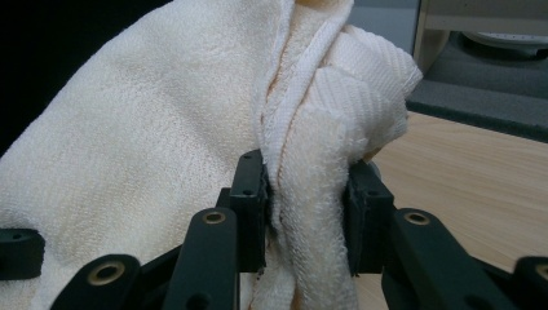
Tell me the distance from the camera to the towel at (x=160, y=147). The towel at (x=160, y=147) sits about 11.1cm away.
Check whether the distance from the camera to point (x=159, y=66) is below 8.7cm. (yes/no) no
How far is point (x=114, y=110) from where the picture was taken? About 11.7cm from the camera.
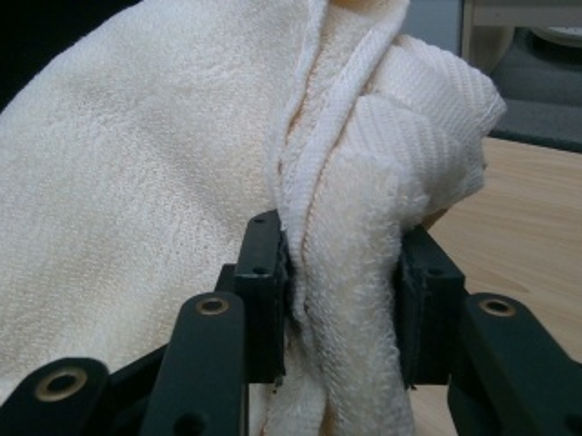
Tell me the distance from the camera to point (x=362, y=208). Point (x=362, y=208) sits about 8.3cm away.
Check whether the distance from the camera to point (x=44, y=253) is below 30cm. (yes/no) yes
How far is point (x=386, y=240) from where the picture was taken? About 8.4cm from the camera.
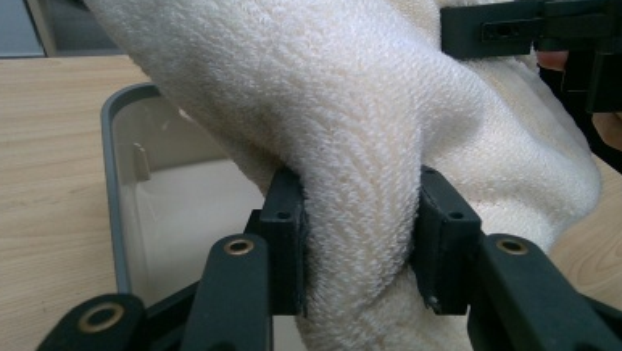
Tell me the distance from the camera to the cloth at (x=356, y=139). The cloth at (x=356, y=139) sits about 8.1cm away.
Check whether the distance from the camera to point (x=76, y=79) is below 80cm. (yes/no) yes
How far is point (x=165, y=63) from where the picture was taken? About 8.0cm from the camera.
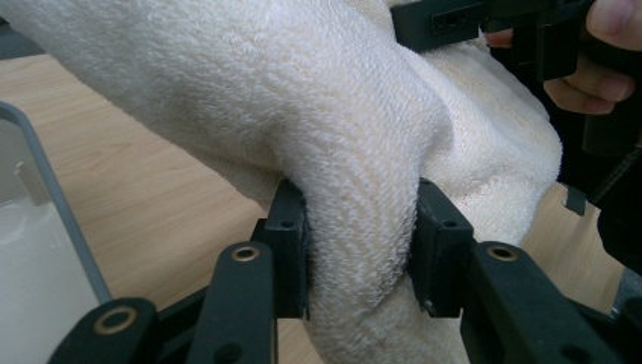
Tell me the distance from the camera to point (x=129, y=34). Point (x=129, y=34) sits about 7.8cm away.
Check whether the distance from the camera to point (x=100, y=261) is below 40cm. (yes/no) yes
How far is point (x=132, y=238) from where the picture was taken? About 25.4cm from the camera.
